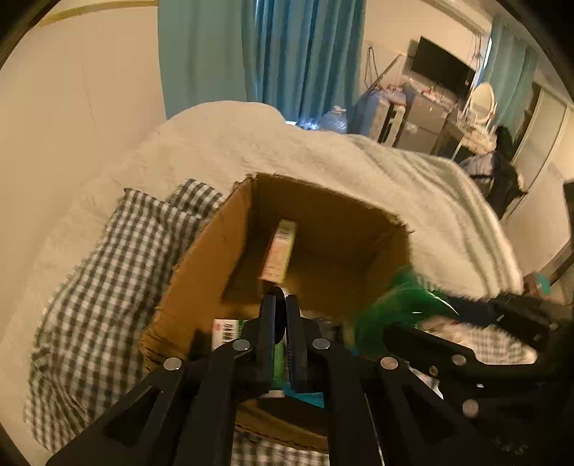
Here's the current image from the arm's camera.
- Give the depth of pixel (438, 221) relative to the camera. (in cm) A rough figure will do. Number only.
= 48
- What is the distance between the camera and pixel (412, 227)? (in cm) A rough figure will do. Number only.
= 46
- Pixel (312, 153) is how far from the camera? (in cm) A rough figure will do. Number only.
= 54
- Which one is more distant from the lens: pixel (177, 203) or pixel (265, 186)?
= pixel (177, 203)
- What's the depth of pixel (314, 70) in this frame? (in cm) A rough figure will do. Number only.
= 158
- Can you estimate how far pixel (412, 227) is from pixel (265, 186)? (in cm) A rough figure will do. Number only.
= 37
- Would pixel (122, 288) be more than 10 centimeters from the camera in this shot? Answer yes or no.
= yes
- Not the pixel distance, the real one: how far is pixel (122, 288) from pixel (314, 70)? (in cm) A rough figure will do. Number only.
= 223
